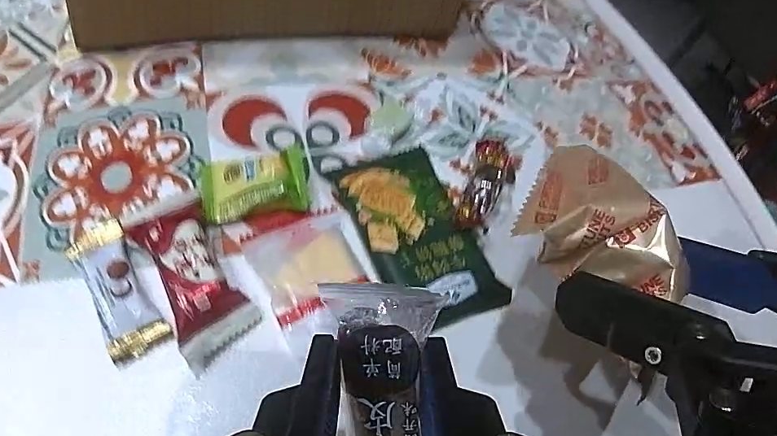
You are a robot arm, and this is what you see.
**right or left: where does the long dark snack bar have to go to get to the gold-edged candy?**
left

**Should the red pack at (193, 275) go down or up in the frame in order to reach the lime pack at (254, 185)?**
up

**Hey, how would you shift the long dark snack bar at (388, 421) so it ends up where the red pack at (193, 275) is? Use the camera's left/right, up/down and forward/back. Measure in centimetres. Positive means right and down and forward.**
-6.9, -2.8, 6.1

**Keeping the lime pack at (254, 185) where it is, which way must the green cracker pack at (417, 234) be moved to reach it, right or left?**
left

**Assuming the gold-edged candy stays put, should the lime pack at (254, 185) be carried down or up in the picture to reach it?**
down

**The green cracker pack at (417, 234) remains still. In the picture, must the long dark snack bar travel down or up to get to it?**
up

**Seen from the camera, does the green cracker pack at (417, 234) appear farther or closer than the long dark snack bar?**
farther

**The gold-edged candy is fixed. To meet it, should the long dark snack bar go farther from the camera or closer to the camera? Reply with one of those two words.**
farther

